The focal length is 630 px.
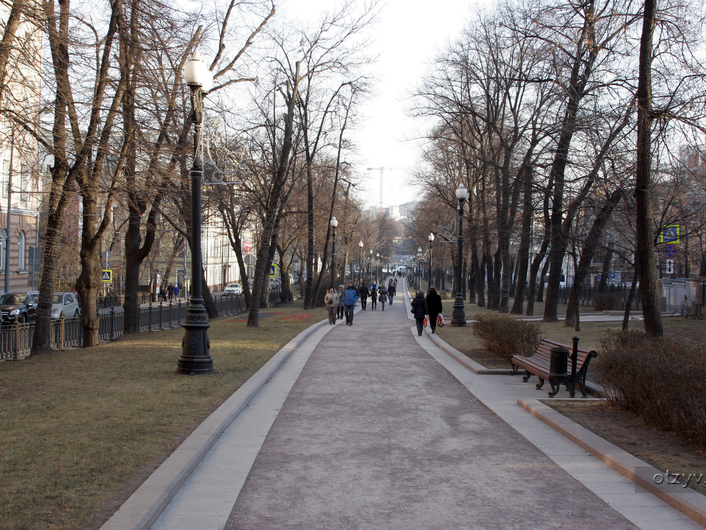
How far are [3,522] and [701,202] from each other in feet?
90.6

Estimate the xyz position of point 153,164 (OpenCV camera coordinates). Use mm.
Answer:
(-4647, -2333, 14690)

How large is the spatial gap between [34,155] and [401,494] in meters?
11.1

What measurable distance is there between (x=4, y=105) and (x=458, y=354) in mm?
10819

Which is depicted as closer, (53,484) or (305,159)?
(53,484)

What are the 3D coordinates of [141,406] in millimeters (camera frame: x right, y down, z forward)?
(-2691, 1793, 8018)

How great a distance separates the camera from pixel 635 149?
1326 centimetres

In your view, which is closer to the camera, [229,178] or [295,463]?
[295,463]

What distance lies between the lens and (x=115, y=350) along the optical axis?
46.4ft

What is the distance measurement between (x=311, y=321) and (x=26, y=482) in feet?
69.8

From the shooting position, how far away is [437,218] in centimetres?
5090

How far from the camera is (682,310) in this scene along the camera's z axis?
2573cm

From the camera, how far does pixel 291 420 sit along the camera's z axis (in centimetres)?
802

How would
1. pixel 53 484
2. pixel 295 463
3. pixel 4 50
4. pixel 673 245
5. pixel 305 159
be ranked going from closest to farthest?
1. pixel 53 484
2. pixel 295 463
3. pixel 4 50
4. pixel 673 245
5. pixel 305 159

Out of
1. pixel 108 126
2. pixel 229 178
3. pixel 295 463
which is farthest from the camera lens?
pixel 229 178

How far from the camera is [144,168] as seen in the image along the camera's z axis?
15.3m

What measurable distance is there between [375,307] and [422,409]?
113 ft

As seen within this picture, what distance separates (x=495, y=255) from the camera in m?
38.1

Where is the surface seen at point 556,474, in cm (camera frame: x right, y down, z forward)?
(188, 193, 585)

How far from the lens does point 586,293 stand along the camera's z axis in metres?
43.4

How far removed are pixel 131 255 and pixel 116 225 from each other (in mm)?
39017

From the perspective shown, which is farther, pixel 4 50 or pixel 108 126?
pixel 108 126

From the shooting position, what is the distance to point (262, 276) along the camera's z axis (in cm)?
2471
